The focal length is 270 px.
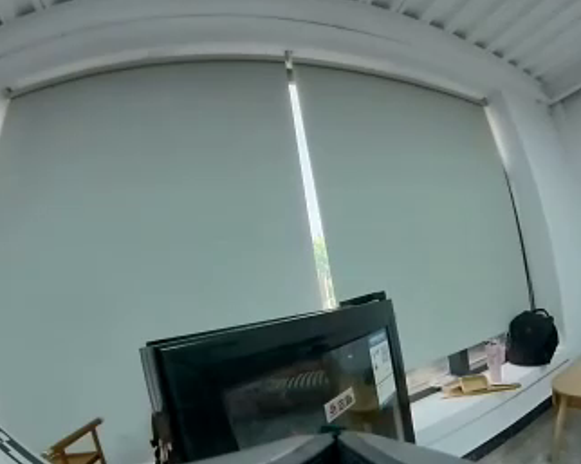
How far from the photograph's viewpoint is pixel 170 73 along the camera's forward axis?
4.997ft

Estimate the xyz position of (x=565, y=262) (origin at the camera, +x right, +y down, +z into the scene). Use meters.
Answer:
(2.109, 0.106, 1.501)

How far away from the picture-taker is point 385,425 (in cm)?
35.1

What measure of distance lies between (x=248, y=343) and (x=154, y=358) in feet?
0.403

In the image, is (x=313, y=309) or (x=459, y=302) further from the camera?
(x=459, y=302)

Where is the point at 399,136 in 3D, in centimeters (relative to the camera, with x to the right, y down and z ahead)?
(67.5, -64.1, 169.7)

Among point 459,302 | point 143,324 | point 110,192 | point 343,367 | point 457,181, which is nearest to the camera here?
point 343,367

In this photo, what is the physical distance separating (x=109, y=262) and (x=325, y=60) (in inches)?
65.26

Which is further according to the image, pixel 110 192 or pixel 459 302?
pixel 459 302

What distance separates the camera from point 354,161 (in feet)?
5.121

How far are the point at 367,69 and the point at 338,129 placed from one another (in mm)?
580

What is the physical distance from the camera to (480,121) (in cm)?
197.9

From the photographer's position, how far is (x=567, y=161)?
75.49 inches

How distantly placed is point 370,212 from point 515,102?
6.132 ft

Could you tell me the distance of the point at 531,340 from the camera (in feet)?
4.209

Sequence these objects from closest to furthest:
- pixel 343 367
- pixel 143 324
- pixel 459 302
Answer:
pixel 343 367 < pixel 143 324 < pixel 459 302

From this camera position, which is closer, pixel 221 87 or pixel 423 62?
pixel 221 87

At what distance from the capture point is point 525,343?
4.268ft

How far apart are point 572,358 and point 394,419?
2.251 m

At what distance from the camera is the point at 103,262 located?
1.165 m

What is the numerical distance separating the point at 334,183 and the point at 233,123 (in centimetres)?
62.2

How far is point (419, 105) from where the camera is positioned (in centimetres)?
183.1

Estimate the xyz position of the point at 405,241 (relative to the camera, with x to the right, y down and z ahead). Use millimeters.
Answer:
(644, 33, 1478)
